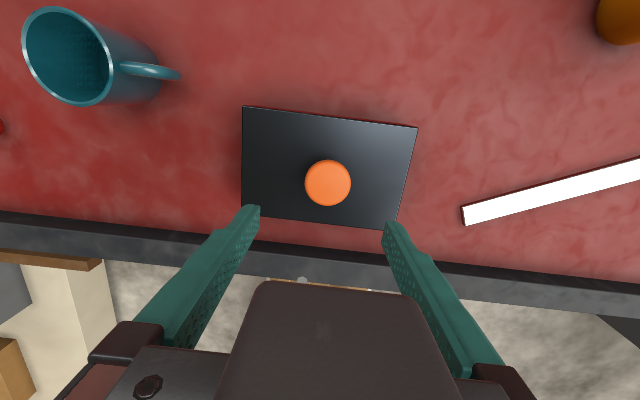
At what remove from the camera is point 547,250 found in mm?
360

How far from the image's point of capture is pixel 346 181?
23.8cm

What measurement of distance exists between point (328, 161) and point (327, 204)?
4.1cm

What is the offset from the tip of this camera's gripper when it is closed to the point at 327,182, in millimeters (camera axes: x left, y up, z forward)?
(-6, 32, 71)

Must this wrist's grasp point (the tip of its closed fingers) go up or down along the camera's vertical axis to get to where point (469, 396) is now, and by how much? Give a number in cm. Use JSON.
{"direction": "down", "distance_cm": 2.6}

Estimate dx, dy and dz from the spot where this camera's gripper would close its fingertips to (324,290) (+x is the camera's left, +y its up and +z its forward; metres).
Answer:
(0.000, -0.001, -0.120)

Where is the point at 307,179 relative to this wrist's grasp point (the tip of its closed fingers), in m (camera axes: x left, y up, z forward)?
(0.013, 0.035, 0.071)

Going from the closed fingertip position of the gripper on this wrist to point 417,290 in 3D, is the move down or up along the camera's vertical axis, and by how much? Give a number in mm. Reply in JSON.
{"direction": "down", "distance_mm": 22}

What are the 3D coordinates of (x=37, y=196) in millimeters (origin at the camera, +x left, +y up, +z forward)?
(384, 5, 348)

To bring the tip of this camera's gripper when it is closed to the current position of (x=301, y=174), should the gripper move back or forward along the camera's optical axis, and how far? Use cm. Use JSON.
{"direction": "forward", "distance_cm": 11.0}

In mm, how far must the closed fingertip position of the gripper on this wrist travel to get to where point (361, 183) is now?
125

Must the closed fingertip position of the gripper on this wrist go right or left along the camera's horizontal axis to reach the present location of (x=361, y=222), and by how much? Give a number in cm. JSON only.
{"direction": "right", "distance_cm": 4.7}

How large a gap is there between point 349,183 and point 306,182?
40 millimetres

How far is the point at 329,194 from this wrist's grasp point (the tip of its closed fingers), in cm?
7.8

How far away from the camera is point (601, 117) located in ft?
0.978

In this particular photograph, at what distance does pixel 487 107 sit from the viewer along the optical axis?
0.297 m

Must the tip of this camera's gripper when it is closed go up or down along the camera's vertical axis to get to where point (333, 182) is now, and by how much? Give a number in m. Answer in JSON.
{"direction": "up", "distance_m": 0.032}

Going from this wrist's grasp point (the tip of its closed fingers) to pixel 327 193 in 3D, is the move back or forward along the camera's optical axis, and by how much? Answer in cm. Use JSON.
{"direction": "forward", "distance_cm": 7.5}

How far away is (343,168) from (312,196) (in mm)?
39

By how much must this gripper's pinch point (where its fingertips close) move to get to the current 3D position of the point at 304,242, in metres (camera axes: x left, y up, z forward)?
(0.023, -0.044, 0.196)
